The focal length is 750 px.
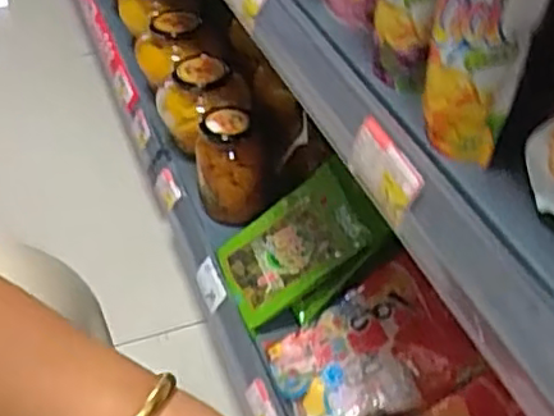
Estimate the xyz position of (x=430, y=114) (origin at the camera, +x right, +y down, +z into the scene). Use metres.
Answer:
(0.093, -0.057, 0.459)

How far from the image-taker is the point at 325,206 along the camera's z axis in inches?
35.34

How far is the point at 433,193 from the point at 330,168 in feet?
1.570

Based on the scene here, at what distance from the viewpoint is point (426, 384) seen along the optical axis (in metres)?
0.710

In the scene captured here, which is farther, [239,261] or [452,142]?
[239,261]

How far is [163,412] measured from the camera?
12.63 inches

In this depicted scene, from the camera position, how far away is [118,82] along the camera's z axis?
1.325 metres

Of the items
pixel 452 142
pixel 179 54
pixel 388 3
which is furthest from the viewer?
pixel 179 54

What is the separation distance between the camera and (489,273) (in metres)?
0.398

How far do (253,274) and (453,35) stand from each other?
1.678ft

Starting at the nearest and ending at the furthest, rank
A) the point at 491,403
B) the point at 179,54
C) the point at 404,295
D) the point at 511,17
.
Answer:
1. the point at 511,17
2. the point at 491,403
3. the point at 404,295
4. the point at 179,54

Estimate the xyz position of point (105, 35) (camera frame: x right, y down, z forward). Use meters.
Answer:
(-0.322, -0.324, 1.440)

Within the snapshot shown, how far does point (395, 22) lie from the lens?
0.504 meters

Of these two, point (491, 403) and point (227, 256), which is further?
point (227, 256)

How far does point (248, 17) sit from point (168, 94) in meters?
0.452

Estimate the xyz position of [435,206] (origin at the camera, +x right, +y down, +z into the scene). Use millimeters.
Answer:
(93, -1, 440)

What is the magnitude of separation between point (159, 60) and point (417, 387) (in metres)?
0.711

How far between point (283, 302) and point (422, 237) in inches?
16.76

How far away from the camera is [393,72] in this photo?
1.731 ft

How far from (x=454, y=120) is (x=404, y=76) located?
8.7 cm

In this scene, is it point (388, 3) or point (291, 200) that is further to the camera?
point (291, 200)

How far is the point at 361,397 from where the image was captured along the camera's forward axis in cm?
73.3

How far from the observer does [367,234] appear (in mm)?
835
